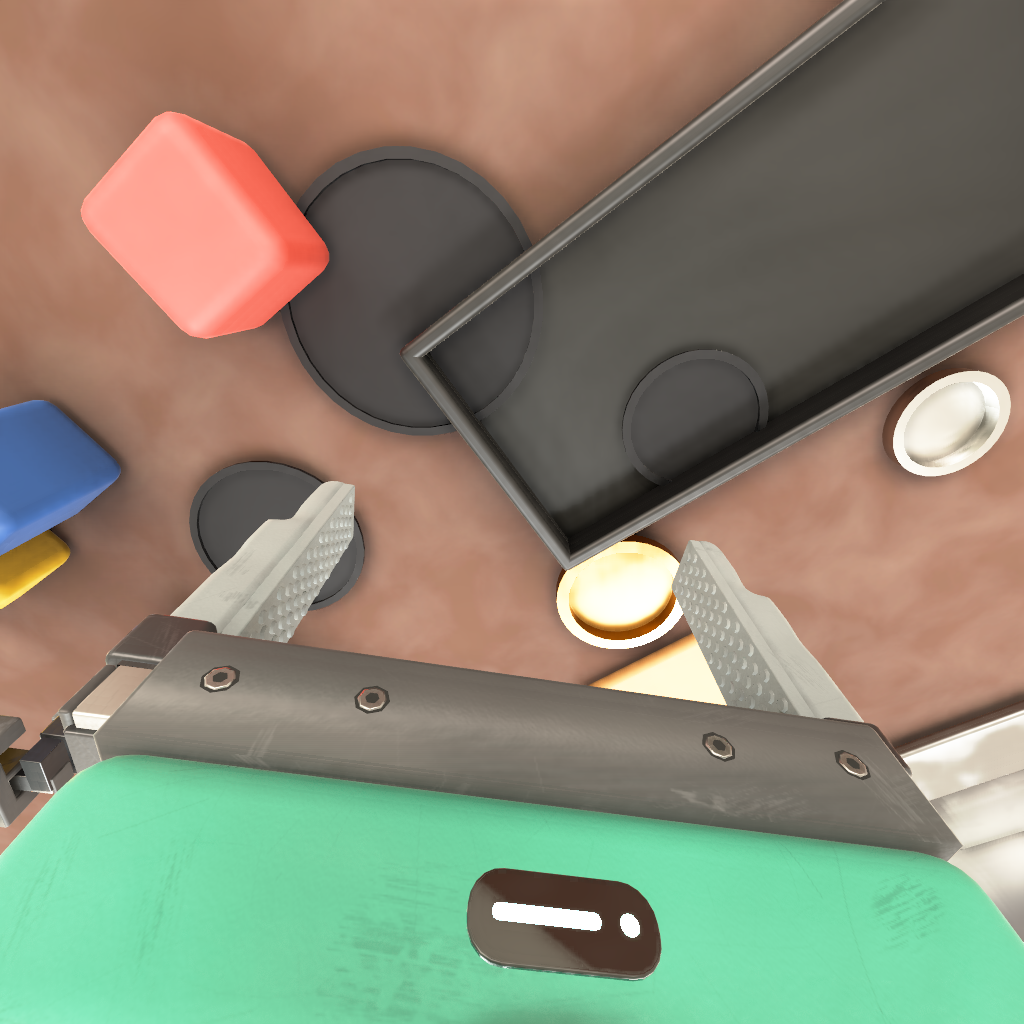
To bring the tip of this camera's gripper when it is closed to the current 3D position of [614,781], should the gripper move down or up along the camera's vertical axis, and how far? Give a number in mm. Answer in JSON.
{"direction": "down", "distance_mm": 26}

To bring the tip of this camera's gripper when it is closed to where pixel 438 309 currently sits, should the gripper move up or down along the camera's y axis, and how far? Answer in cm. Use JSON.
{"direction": "up", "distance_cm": 10.0}

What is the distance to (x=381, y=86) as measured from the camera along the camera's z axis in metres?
0.188

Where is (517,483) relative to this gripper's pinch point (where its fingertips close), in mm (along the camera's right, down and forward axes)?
(0, -23, 76)

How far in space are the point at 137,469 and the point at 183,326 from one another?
12.4 centimetres

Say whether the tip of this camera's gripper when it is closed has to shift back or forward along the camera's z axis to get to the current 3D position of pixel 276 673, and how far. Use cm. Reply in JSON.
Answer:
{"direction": "back", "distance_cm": 9.5}

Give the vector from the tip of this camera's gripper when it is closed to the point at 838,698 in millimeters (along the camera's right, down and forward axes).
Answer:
(67, 31, -60)

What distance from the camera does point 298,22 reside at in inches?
7.11

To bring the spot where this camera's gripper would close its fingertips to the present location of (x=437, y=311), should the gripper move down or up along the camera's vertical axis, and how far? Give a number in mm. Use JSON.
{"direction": "up", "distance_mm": 99}

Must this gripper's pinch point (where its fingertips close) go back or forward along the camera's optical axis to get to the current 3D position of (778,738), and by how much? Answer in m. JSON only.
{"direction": "back", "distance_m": 0.090}

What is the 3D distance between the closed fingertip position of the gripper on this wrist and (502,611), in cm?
14.4

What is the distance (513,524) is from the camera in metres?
0.272

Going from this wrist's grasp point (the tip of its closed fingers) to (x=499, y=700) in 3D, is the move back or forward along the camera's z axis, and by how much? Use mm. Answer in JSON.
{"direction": "back", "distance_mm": 93}

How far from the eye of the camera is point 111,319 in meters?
0.228

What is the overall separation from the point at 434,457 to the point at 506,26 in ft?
0.566

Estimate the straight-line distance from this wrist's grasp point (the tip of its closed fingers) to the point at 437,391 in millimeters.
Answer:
90

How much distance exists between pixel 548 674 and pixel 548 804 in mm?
270

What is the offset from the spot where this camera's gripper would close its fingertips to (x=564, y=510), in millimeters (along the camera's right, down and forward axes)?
(26, -10, 100)

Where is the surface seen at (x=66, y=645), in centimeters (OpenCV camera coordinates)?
(-28.9, 8.7, 31.7)

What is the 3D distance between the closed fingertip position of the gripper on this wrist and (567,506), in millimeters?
103
